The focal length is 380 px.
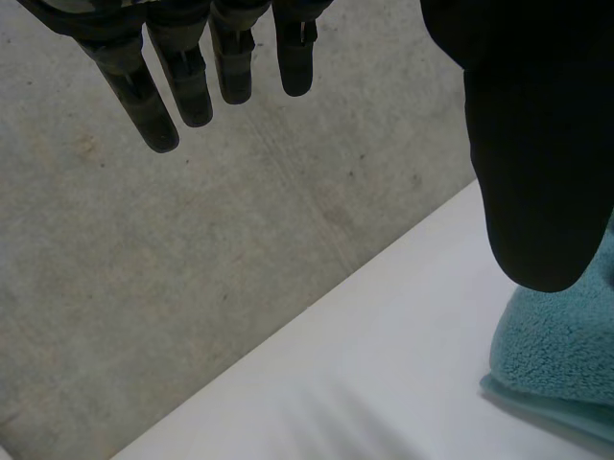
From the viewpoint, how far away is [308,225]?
0.66 metres

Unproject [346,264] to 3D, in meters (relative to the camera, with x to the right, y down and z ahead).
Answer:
(0.071, 0.058, 0.686)

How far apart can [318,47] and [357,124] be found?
152 mm

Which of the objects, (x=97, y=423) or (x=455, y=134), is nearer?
(x=97, y=423)

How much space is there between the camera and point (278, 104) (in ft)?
2.12

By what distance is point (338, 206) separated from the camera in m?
0.68

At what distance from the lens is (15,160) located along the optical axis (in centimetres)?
52.7

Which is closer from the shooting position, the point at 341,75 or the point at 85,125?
the point at 85,125

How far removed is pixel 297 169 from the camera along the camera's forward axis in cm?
65.8

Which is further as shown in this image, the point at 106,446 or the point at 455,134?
the point at 455,134

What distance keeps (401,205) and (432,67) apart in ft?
0.94

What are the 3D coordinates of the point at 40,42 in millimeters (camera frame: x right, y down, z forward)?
(-384, -274, 536)

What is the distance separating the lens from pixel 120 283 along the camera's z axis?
568 mm

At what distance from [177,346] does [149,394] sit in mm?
82

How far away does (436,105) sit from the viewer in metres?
0.75

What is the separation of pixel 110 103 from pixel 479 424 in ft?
2.01

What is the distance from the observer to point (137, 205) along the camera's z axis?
577 millimetres
